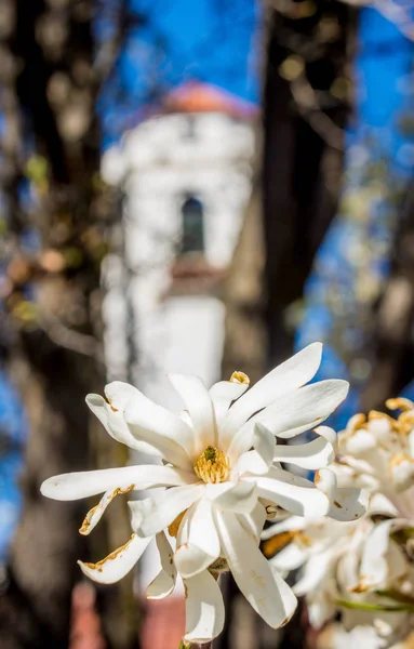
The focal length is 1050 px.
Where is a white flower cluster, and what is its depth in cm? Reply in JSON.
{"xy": [216, 484], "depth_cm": 32.4}
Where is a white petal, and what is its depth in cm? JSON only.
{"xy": [112, 480], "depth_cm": 32.2}
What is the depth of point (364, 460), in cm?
41.7
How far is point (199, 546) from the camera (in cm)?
30.3
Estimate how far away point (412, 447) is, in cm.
40.6
